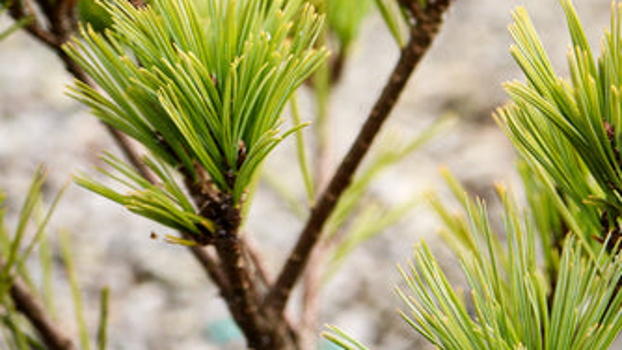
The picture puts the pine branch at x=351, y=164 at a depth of 40.9 cm.
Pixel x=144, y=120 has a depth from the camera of 36.0 cm.
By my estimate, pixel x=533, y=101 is 35.7 cm from the camera.
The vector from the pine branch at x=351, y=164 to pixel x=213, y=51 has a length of 7.0 cm.
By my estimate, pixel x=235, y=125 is 35.3 cm from the camera.
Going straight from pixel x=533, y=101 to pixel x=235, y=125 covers 6.5 cm.
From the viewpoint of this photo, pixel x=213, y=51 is 35.1 cm away.
